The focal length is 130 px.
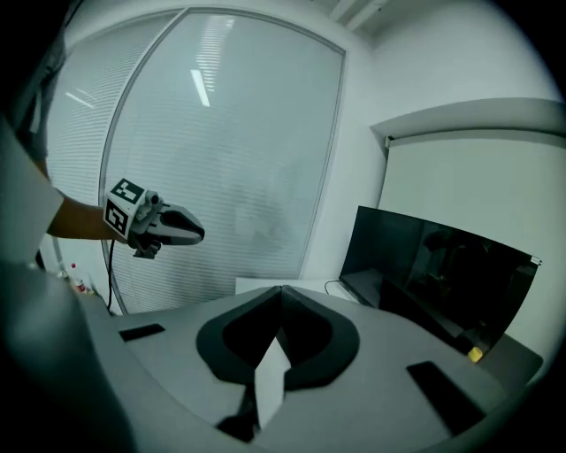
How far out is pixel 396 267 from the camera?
350mm

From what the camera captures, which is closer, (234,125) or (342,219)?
(234,125)

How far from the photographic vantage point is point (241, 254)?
2.103 ft

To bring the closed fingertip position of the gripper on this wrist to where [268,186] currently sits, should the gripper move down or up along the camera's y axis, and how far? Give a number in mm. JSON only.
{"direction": "up", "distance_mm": 225}

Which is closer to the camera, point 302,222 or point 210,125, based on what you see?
point 210,125

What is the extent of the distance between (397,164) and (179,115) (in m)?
1.192

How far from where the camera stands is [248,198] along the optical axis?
587 millimetres

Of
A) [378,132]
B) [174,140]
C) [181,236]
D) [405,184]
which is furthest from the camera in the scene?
[378,132]

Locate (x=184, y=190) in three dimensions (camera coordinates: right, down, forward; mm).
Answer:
(-433, -144, 499)

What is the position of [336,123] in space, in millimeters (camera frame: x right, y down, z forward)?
(292, -554, 611)

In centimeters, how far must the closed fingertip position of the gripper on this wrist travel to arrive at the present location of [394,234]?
46.3

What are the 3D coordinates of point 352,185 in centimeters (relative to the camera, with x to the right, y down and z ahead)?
(40.9, -22.7, 72.9)

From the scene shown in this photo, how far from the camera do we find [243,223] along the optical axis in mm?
609

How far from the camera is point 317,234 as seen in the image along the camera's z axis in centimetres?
73.7

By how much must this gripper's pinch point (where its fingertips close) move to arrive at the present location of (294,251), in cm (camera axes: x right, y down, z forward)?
(6.9, 10.1, 61.6)

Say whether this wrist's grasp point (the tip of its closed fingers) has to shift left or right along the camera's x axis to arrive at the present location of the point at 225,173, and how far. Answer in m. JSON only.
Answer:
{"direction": "left", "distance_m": 0.242}

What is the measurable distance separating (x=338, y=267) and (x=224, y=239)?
73.3cm

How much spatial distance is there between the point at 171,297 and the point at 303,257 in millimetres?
830

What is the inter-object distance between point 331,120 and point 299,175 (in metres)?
0.374

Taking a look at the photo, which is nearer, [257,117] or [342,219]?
[257,117]

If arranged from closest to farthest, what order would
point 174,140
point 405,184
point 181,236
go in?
point 181,236 → point 174,140 → point 405,184

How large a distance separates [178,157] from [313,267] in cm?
90.5

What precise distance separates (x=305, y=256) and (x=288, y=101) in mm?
822

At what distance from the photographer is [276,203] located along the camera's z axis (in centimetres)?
63.1

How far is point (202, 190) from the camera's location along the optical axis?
52.3cm

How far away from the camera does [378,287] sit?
0.401m

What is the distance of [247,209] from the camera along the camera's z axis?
0.598m
